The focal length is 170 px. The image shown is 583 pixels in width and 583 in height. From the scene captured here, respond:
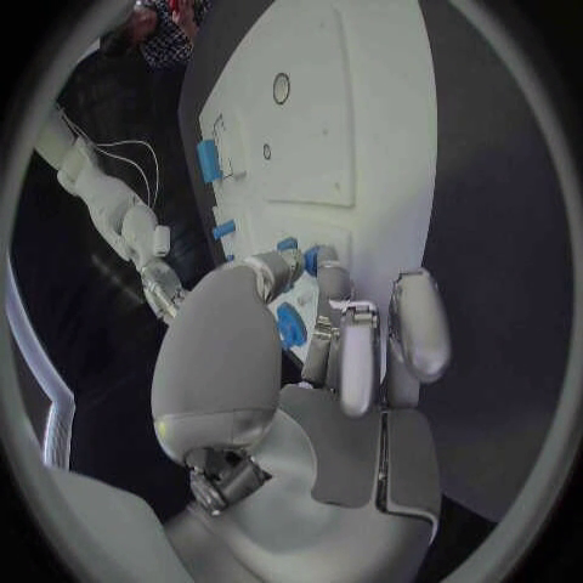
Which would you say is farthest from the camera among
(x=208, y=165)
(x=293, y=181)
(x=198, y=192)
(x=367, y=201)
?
(x=198, y=192)

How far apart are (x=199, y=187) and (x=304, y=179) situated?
1.562 ft

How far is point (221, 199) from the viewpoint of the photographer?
11.59 inches

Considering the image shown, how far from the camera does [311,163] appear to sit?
0.366 ft

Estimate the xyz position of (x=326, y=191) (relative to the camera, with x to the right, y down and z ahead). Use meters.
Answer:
(0.024, -0.061, 0.113)

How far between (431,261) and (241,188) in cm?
24.0

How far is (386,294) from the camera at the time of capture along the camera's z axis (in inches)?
4.61

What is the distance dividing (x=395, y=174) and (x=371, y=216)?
29 mm

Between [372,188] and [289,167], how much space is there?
7.3 cm

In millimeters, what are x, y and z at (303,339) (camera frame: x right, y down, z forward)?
(12, 56, 238)

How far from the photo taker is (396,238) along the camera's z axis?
3.79 inches

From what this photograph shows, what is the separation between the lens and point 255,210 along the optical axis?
0.210 metres

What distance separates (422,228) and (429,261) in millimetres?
18

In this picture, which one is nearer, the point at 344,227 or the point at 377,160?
the point at 377,160

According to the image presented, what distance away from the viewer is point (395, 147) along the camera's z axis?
0.072 meters

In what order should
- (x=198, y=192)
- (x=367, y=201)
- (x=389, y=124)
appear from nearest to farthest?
1. (x=389, y=124)
2. (x=367, y=201)
3. (x=198, y=192)

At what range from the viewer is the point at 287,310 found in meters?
0.241

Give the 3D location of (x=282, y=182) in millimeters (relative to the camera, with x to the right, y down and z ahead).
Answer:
(-12, -84, 143)

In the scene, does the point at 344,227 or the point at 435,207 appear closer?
the point at 435,207

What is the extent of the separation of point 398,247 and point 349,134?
6.9 centimetres

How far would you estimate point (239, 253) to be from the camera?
0.984ft

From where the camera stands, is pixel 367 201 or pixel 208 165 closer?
pixel 367 201

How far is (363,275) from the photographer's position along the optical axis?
0.416 feet
